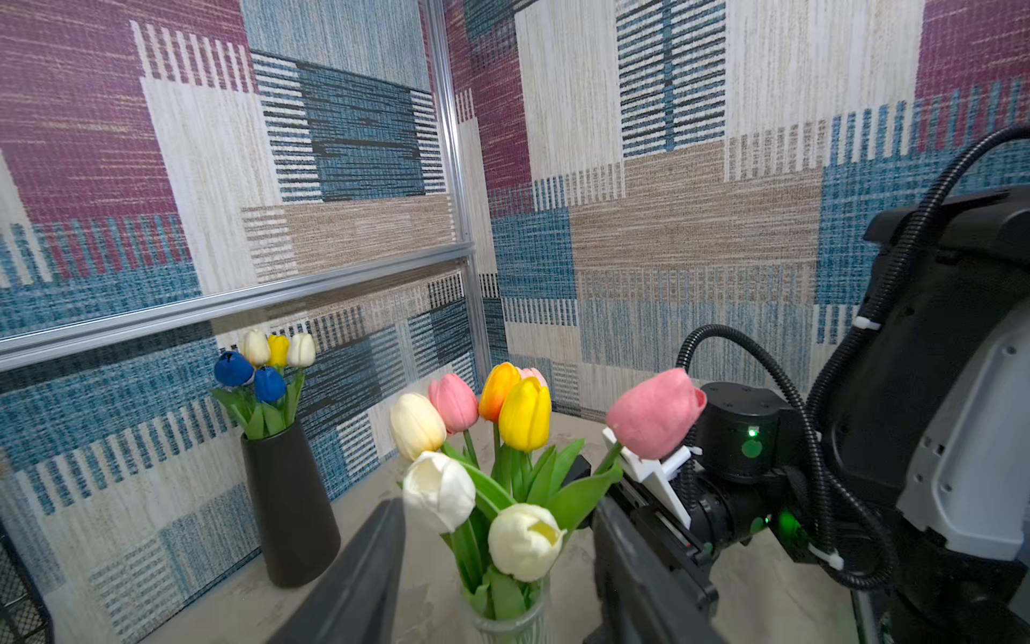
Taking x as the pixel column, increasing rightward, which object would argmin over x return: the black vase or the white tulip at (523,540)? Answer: the black vase
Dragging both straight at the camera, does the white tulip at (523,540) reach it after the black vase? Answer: no
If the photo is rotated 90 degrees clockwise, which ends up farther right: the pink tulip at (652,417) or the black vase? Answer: the pink tulip
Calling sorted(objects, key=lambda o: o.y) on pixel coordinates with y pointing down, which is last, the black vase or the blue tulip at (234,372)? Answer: the black vase
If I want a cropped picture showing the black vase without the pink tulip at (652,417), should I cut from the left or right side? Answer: right
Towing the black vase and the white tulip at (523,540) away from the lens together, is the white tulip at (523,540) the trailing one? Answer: yes
